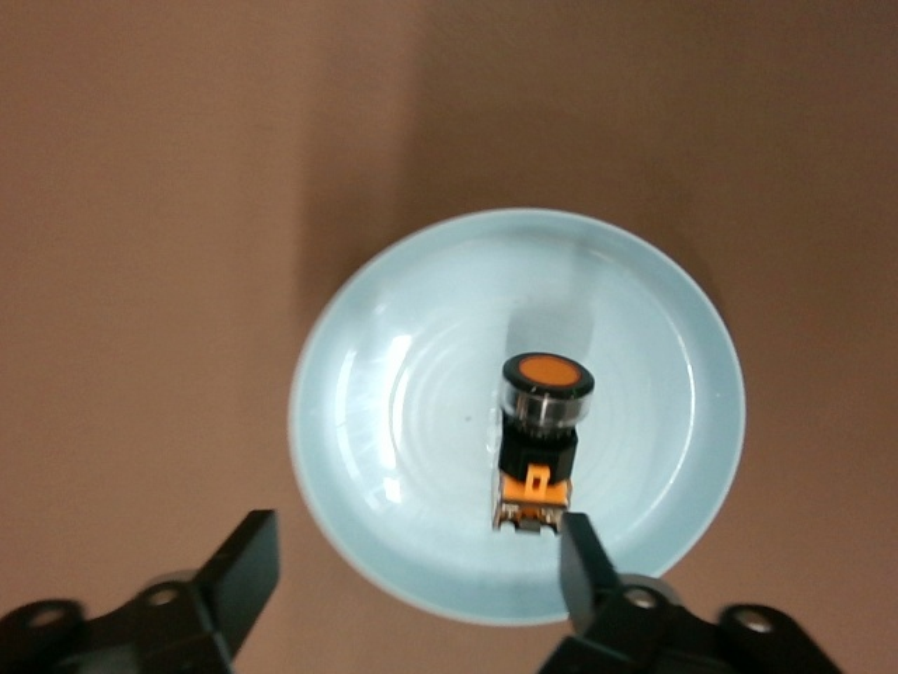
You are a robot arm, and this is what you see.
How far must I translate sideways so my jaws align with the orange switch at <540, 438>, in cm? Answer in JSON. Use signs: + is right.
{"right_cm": 4.2}
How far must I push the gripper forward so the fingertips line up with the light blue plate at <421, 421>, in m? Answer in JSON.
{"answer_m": 0.074}
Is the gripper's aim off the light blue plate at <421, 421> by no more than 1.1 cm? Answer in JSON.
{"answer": false}
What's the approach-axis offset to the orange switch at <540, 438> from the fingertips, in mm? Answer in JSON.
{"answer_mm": 37}
